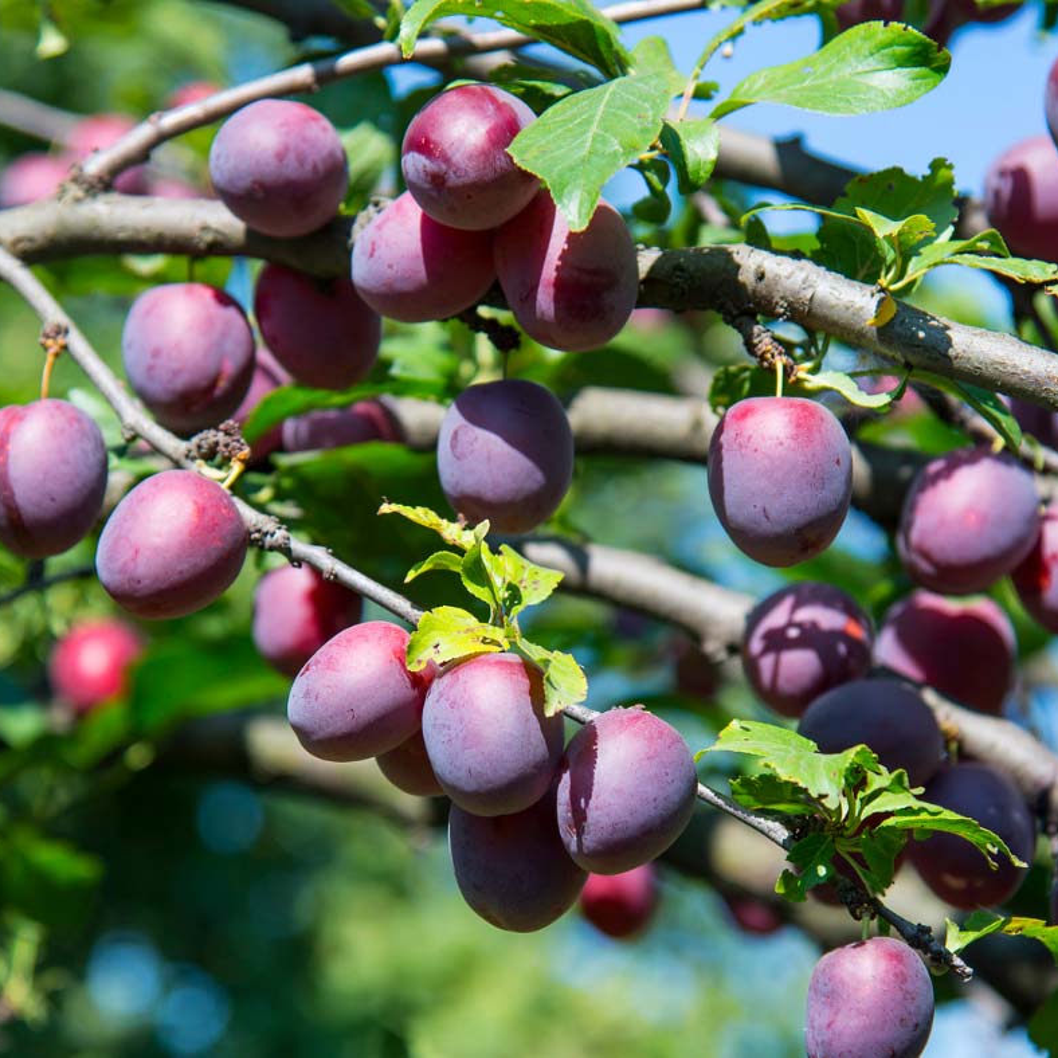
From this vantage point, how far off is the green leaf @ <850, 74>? about 59.6 centimeters
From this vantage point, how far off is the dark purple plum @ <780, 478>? about 55.9 centimeters
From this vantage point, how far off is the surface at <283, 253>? about 65.6 centimeters
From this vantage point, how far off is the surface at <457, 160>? about 55.3 centimeters
